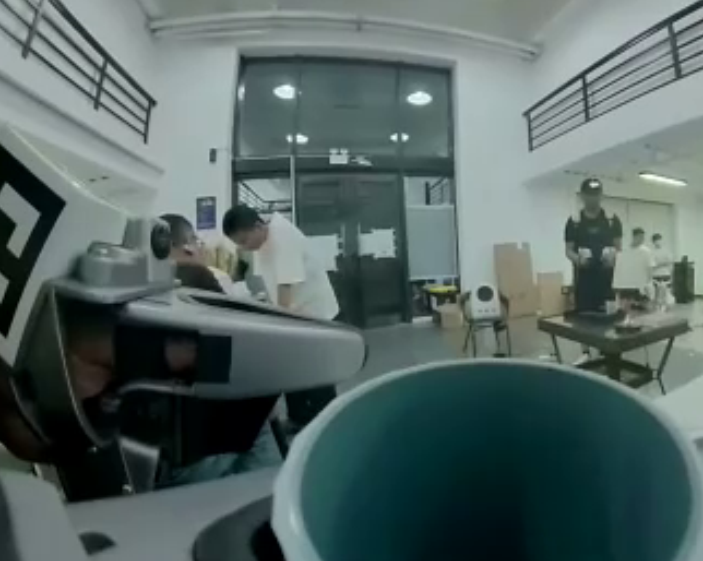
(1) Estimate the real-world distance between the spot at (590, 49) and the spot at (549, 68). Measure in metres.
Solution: Around 1.050 m, point to point.
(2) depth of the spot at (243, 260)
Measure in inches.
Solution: Estimated at 178.1 in.
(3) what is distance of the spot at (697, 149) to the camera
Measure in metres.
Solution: Around 2.349 m.
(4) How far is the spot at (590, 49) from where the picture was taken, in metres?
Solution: Estimated at 3.200 m.
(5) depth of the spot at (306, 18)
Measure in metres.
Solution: I'd estimate 4.525 m.
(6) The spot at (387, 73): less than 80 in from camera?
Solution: No.
